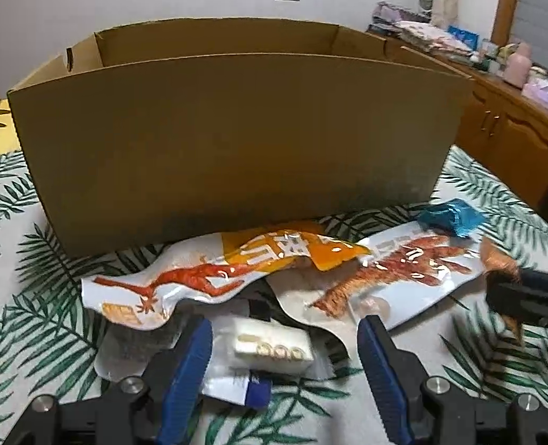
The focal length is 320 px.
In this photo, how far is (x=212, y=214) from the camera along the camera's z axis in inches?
8.18

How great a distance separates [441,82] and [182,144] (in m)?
0.174

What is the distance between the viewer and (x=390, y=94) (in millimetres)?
184

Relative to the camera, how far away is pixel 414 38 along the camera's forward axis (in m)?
1.448

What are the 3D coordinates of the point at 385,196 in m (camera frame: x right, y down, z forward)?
(0.090, -0.022, 0.251)

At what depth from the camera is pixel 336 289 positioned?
0.168 meters

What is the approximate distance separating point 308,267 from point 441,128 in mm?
150

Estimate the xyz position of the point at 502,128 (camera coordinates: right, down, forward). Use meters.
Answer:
(0.980, -0.423, 1.100)

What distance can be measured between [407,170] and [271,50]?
23.4 cm

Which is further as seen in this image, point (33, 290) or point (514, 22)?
point (514, 22)

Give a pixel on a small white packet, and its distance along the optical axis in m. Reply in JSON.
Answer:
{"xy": [270, 351], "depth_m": 0.136}

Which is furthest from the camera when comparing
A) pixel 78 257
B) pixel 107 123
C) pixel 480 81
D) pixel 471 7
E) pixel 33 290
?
pixel 471 7

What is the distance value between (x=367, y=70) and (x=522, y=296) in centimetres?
15.1

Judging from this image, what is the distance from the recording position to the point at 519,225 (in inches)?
10.34

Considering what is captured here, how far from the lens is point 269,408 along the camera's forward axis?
0.134 meters

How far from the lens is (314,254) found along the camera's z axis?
18.6 cm

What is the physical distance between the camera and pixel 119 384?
7.3cm

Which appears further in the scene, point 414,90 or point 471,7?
point 471,7

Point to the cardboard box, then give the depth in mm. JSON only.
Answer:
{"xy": [236, 142], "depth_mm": 177}
